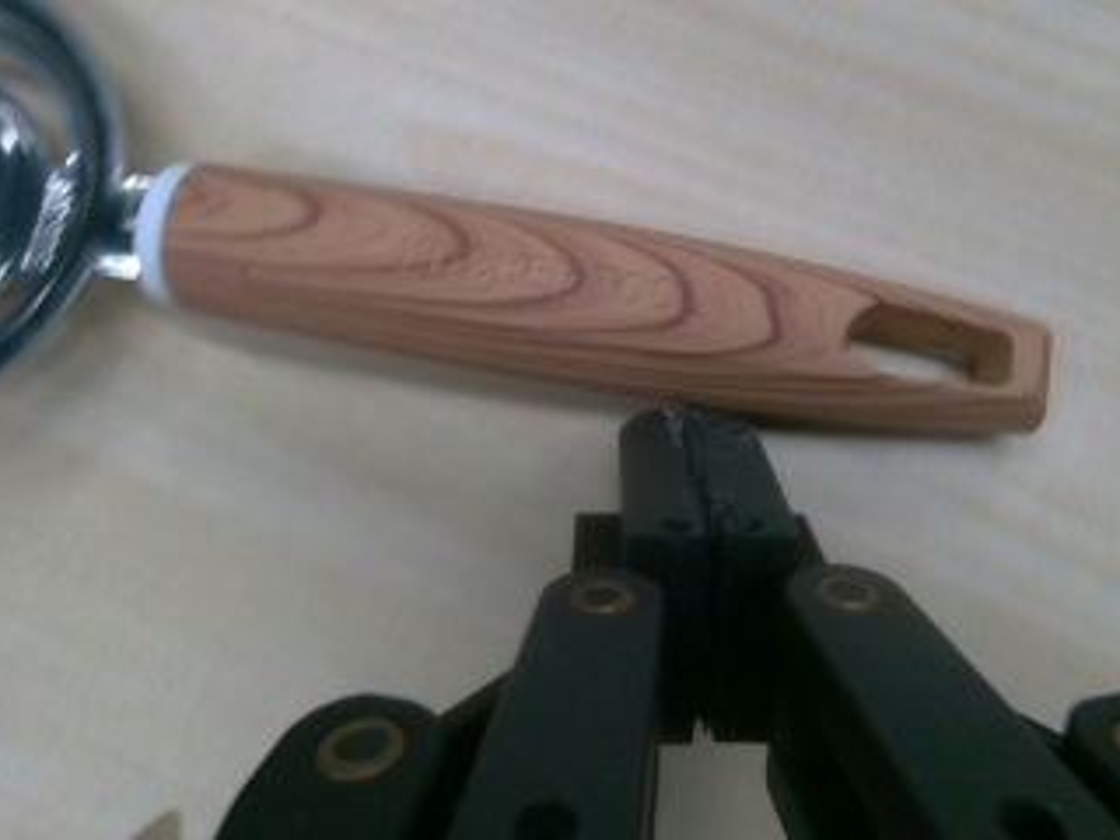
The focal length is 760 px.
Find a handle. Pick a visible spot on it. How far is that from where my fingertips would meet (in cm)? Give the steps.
Where the fingertips would meet: pixel (670, 478), depth ≈ 11.2 cm
Handle: pixel (565, 299), depth ≈ 11.6 cm
Ahead = object depth - fingertip depth = 11.6 - 11.2 = 0.4 cm
Right of the fingertips ≈ -1.6 cm
Down from the fingertips ≈ -2.7 cm
Distance = √(ahead² + right² + down²) = √(0.4² + (-1.6)² + (-2.7)²) = 3.2 cm
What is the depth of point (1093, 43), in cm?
12.0
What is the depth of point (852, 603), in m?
0.069
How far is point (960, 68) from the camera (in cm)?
12.1
